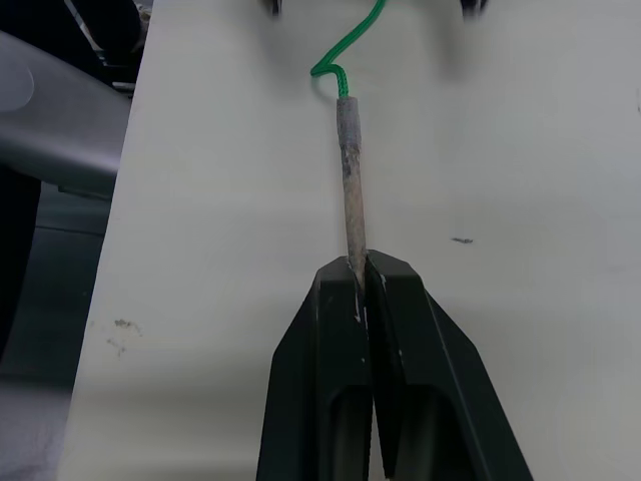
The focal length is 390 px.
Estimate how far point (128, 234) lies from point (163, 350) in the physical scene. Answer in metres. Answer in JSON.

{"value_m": 0.034}

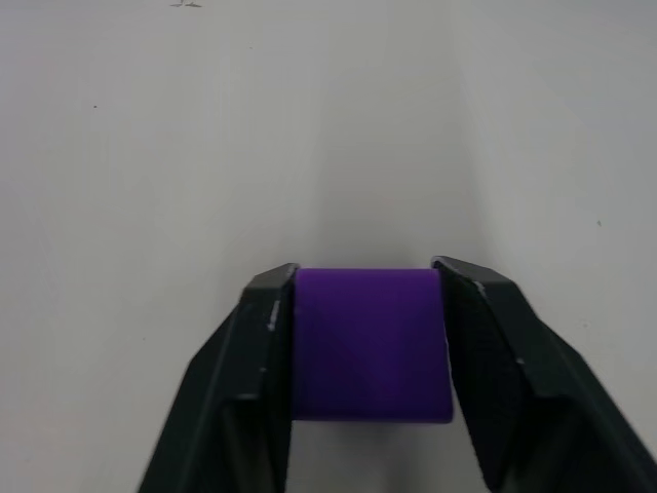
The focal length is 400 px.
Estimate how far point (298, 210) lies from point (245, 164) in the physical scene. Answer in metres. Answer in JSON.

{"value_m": 0.023}

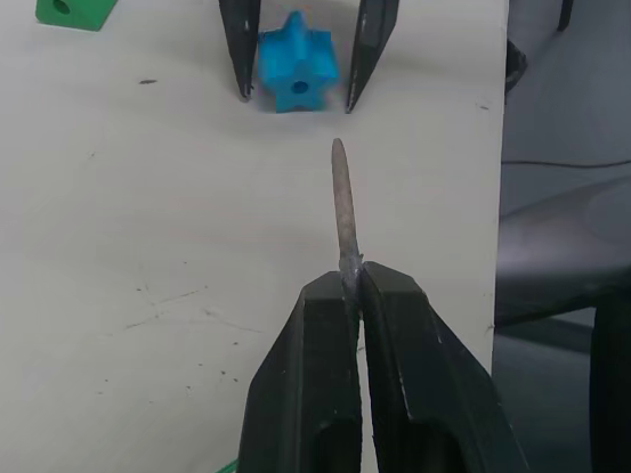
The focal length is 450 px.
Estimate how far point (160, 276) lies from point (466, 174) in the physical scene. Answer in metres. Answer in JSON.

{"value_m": 0.134}

